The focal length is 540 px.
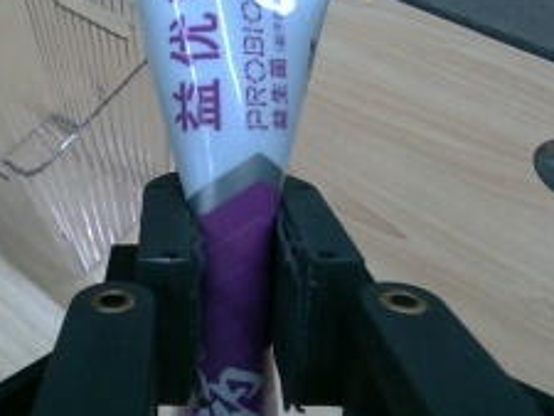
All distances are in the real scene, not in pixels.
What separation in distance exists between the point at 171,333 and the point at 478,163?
30.4cm

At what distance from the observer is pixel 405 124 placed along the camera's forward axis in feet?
1.173

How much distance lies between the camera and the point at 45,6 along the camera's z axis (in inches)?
10.05

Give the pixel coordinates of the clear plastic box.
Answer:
(28, 119)

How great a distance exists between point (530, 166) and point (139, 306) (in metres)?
0.330

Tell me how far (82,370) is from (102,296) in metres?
0.014

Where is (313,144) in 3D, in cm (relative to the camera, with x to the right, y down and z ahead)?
(2.1, -4.0, 34.2)

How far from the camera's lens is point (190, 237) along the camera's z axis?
0.081 metres

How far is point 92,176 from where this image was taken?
221 mm

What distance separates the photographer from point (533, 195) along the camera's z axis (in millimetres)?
339

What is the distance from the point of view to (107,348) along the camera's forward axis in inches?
2.32

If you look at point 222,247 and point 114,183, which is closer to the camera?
point 222,247

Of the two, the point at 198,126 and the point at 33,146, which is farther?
the point at 33,146

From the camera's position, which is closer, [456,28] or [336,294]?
[336,294]

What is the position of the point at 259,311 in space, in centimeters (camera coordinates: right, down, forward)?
(-0.3, 1.7, 9.1)

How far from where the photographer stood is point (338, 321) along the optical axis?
80mm

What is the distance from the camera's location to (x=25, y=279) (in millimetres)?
271
